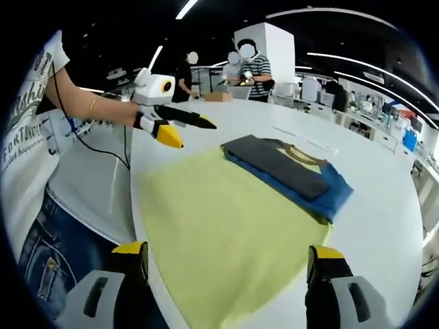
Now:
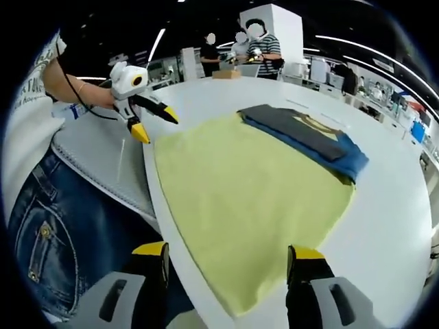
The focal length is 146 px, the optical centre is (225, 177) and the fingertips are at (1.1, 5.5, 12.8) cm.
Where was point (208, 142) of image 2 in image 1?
[188, 181]
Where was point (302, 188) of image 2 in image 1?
[274, 233]
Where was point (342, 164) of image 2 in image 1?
[321, 203]
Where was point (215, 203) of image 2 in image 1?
[189, 245]
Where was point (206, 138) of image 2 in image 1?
[188, 176]
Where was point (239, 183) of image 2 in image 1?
[213, 227]
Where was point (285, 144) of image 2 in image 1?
[264, 183]
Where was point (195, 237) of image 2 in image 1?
[171, 275]
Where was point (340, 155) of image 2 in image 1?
[321, 192]
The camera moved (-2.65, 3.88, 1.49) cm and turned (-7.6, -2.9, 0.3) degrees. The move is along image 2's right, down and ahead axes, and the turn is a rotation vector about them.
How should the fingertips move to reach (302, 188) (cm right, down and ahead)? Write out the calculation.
Same point in image 1: (274, 233)
Lens distortion: too large to triangulate
Depth by eye ≈ 17.9 cm
Right of the camera ≈ 10.6 cm
Down from the camera ≈ 1.6 cm
From the fingertips = (right, down, depth) − fingertips = (10.6, 1.6, 17.9) − (1.1, 5.5, 12.8) = (9.5, -3.9, 5.1) cm
Between the fingers? no
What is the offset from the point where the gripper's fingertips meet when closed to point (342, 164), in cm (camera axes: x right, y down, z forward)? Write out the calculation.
Same point in image 1: (321, 203)
Lens distortion: too large to triangulate
Depth by eye ≈ 19.7 cm
Right of the camera ≈ 20.9 cm
Down from the camera ≈ -2.2 cm
From the fingertips = (right, down, depth) − fingertips = (20.9, -2.2, 19.7) − (1.1, 5.5, 12.8) = (19.8, -7.7, 6.9) cm
Between the fingers? no
